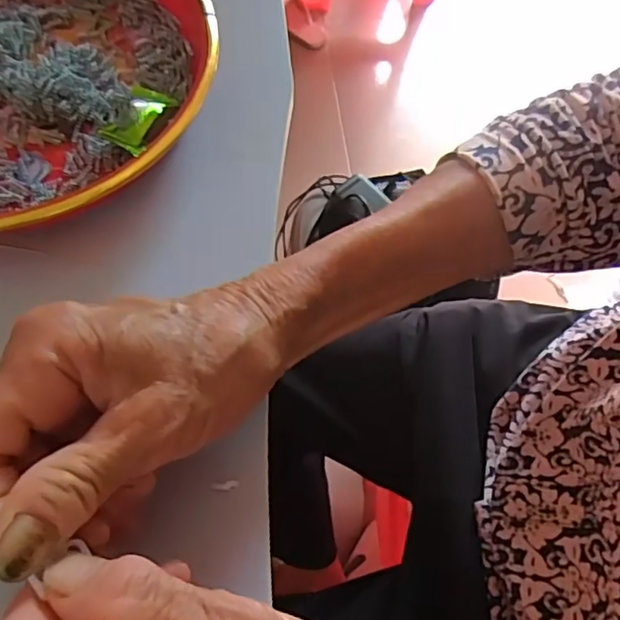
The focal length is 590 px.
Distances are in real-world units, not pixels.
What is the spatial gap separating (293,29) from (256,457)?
1.510m

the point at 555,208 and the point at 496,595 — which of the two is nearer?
the point at 555,208

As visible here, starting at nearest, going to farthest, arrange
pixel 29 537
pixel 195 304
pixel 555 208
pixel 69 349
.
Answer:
pixel 29 537, pixel 69 349, pixel 195 304, pixel 555 208

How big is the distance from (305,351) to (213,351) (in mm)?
52

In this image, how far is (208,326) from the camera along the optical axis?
195 mm

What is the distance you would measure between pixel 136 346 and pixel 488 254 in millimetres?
167

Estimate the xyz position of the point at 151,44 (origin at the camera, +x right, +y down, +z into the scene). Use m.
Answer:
(-0.090, -0.150, 0.335)

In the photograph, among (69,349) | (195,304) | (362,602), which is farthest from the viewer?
(362,602)

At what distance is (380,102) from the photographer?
1617 mm

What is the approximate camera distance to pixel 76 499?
16.5 cm

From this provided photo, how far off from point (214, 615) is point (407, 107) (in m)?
1.676

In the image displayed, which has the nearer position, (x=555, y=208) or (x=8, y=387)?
(x=8, y=387)

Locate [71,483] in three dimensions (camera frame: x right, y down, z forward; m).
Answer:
(-0.067, 0.049, 0.165)

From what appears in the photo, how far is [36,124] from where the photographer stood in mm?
308

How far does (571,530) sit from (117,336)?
25.1 centimetres

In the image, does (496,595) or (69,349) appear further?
(496,595)

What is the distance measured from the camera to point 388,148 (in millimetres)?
1664

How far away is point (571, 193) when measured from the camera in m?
0.265

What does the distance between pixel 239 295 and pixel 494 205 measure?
0.125 meters

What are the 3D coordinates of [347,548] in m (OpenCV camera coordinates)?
(0.055, 0.351, 0.871)

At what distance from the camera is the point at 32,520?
0.159 meters

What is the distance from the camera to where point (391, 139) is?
1669 millimetres

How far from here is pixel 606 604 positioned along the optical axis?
26.4cm
